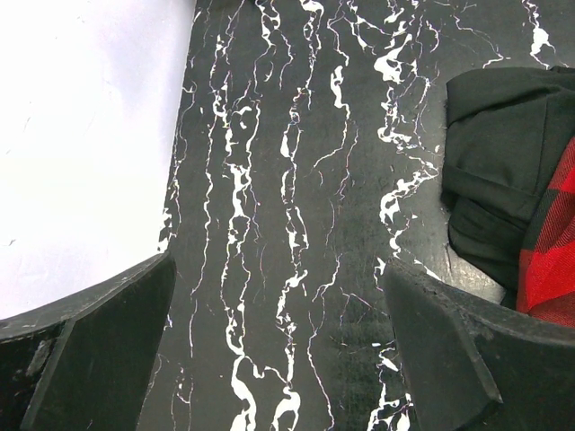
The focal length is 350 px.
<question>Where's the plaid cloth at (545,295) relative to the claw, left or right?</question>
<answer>right</answer>
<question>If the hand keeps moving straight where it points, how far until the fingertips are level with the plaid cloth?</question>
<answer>about 0.7 inches</answer>
